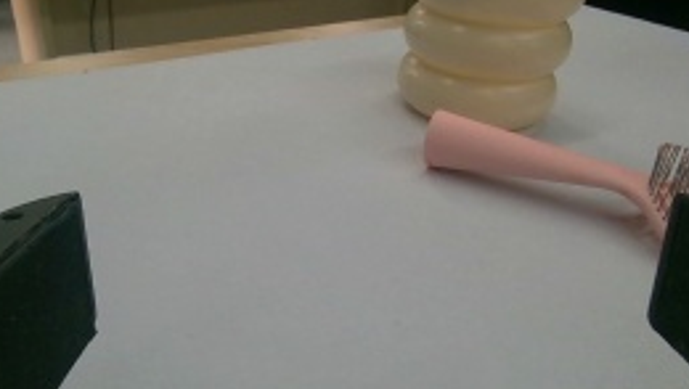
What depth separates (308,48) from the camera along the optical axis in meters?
0.492

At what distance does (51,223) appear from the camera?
0.255 ft

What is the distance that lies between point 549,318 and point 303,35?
0.435 meters

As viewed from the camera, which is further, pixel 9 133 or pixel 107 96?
pixel 107 96

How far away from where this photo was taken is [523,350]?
0.206m

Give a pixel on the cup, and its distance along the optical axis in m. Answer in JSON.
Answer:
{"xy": [491, 33], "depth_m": 0.331}

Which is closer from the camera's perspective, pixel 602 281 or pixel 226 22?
pixel 602 281

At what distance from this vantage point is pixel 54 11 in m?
1.418

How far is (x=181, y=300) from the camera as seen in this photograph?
0.211 m

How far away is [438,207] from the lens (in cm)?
28.5

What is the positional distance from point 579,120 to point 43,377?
39.0cm

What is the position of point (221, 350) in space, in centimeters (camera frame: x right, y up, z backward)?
(-4.2, -5.3, -19.1)

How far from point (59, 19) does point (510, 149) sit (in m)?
1.461

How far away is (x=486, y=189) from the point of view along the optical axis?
0.305 metres

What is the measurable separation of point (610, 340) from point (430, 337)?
6.7 cm

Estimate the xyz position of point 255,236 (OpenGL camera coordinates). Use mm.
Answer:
(-39, -19, -249)

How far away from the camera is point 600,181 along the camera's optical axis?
0.283m
